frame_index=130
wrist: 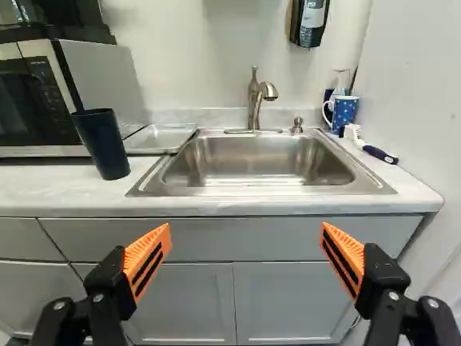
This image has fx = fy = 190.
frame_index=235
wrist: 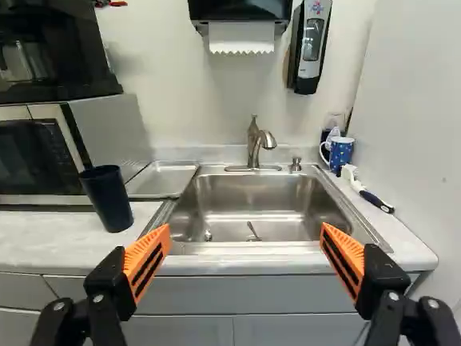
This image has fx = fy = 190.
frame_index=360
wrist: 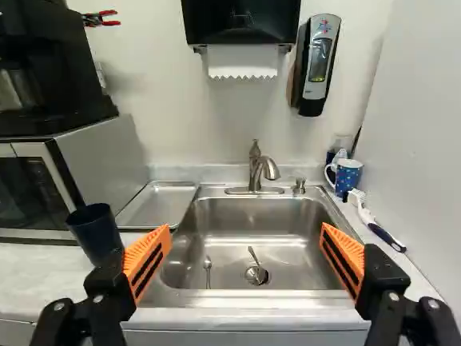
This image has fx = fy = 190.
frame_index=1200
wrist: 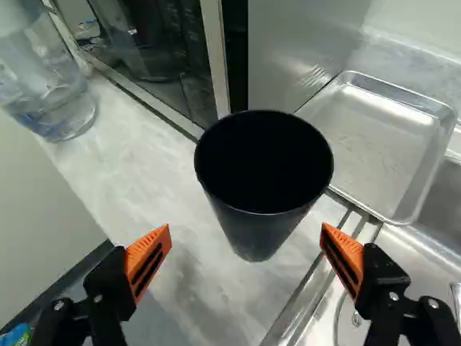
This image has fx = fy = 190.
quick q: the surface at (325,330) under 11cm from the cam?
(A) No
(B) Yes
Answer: A
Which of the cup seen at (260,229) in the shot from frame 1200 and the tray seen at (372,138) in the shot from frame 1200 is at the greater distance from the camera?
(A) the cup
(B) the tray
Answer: B
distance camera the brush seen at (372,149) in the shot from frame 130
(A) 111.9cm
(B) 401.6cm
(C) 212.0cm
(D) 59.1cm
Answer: D
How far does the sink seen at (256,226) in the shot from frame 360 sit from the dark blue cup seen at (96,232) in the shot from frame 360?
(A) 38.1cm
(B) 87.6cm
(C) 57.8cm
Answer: C
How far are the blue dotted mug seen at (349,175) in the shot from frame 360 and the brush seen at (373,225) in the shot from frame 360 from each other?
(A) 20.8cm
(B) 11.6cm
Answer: A
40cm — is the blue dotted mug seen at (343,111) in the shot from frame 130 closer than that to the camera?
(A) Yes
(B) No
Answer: B
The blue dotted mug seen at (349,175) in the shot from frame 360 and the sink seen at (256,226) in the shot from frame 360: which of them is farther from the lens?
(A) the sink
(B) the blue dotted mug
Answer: A
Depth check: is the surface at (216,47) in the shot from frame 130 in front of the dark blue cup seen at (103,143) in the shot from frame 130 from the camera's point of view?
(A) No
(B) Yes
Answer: A
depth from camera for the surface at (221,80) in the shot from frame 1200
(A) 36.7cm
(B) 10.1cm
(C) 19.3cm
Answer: C
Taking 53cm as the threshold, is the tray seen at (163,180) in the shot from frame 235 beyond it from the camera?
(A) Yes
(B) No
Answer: A
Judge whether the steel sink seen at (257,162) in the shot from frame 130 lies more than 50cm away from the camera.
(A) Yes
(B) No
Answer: A
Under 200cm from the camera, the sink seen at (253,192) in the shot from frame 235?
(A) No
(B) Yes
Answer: B
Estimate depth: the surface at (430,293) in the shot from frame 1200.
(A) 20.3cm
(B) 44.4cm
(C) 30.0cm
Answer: A
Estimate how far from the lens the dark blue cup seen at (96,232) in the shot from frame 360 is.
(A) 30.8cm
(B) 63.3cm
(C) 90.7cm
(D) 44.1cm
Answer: D
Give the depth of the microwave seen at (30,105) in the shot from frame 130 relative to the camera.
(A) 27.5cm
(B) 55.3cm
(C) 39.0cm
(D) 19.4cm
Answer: B
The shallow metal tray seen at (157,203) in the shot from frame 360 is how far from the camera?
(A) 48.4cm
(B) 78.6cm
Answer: B
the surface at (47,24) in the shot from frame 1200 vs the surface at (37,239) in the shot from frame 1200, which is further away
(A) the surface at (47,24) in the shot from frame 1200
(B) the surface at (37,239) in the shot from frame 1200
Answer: B
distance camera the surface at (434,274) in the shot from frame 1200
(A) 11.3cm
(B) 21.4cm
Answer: B
